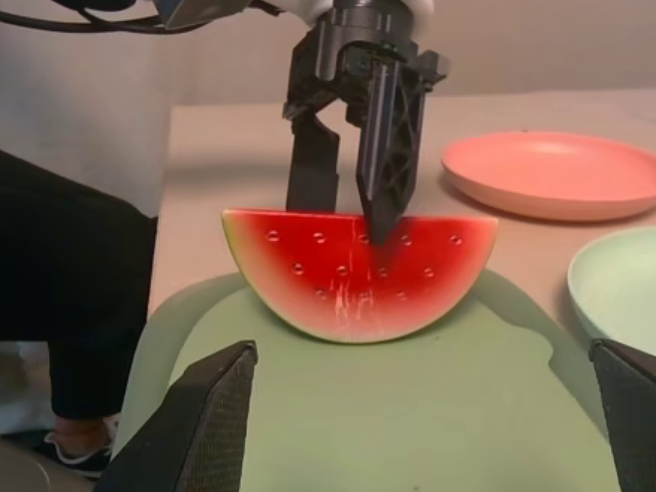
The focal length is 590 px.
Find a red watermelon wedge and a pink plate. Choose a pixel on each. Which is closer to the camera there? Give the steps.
Red watermelon wedge: at (345, 289), depth ≈ 27.1 cm
Pink plate: at (541, 175), depth ≈ 46.6 cm
Compare the depths: 27.1 < 46.6
Closer to the camera: red watermelon wedge
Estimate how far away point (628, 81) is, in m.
1.053
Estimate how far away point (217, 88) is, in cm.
89.5
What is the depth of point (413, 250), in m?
0.273
